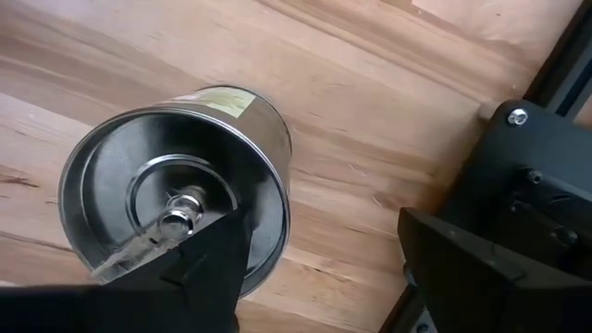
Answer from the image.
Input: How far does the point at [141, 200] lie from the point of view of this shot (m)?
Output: roughly 0.099 m
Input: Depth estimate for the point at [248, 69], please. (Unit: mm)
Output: roughly 169 mm
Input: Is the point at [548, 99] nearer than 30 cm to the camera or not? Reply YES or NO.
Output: YES
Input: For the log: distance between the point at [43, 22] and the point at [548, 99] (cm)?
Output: roughly 27.6 cm
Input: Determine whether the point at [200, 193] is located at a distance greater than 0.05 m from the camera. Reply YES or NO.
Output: YES
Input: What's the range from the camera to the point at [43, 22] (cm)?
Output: roughly 15.7 cm
